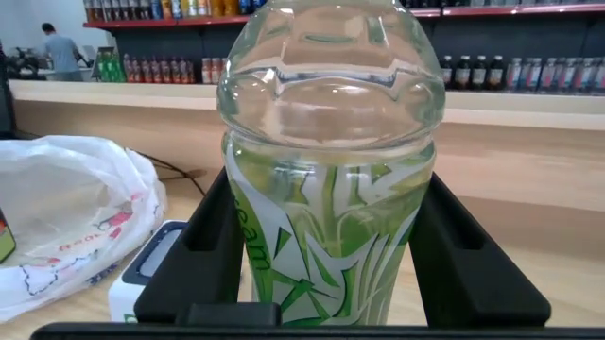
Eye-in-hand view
1. i need the depth for point 174,184
A rough figure will do. Use a full sentence.
In camera coordinates, point 174,184 has a depth of 599 mm.
2. i need the depth for point 141,274
A rough figure will do. Use a full sentence.
The distance from the camera to point 141,274 comes out to 283 mm.
3. What's the distance from my viewpoint to point 108,191? A rough figure will do. Use a full sentence.
From where the picture was taken, point 108,191 is about 500 mm away.
4. In terms of distance from the camera, does point 82,305 exceed point 516,30? Yes or no?
No.
5. What depth does the camera see point 186,60 at? A rough figure will do. Use a full sentence.
From the viewpoint of this photo, point 186,60 is 2012 mm away.
6. Can you tell how far point 18,326 is from the camera? A rough figure will do. Use a full sentence.
The image puts point 18,326 at a depth of 303 mm.
